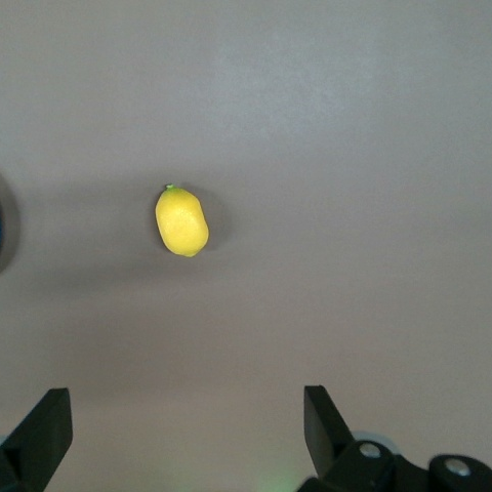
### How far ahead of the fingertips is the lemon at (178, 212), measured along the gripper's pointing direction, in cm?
31.8 centimeters

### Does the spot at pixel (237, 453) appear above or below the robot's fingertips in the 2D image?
below

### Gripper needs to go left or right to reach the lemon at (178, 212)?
left

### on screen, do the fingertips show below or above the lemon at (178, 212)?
below

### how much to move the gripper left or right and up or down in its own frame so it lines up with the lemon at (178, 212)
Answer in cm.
left by 2.9 centimeters, then up by 6.5 centimeters

